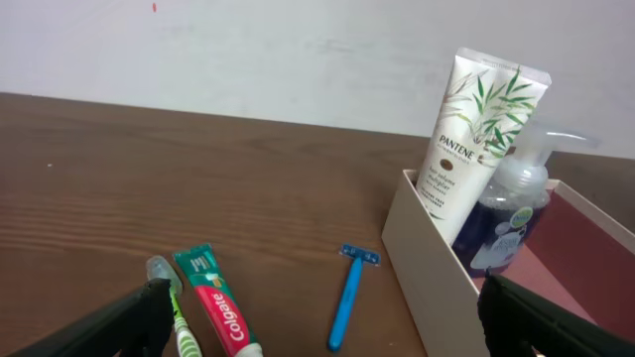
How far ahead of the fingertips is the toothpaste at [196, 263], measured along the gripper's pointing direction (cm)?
About 15.2cm
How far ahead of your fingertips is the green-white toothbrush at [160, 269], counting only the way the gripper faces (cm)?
About 13.1cm
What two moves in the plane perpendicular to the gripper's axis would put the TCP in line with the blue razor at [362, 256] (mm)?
Right 44mm, down 146mm
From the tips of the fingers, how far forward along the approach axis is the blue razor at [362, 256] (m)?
About 0.194m
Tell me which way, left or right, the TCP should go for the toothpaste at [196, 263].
Left
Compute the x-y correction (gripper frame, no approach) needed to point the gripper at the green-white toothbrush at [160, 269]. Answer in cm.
Left 13.0cm, down 10.8cm
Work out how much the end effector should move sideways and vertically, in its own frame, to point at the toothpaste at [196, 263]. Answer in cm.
Left 10.9cm, down 12.0cm
